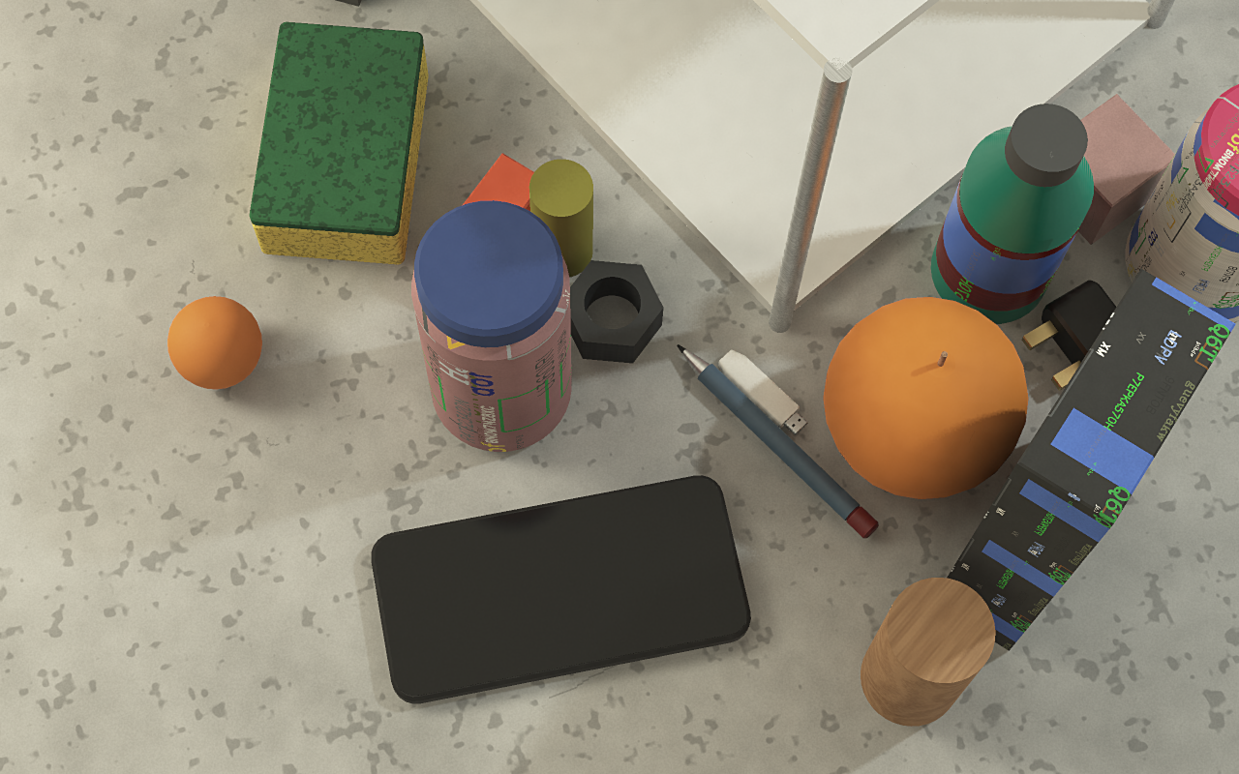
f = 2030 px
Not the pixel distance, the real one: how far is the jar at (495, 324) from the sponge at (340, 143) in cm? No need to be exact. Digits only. 17
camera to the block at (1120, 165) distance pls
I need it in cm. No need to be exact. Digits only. 88
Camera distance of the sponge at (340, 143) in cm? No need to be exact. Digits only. 89
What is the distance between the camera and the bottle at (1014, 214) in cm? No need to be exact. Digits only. 81
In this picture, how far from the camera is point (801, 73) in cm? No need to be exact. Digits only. 93
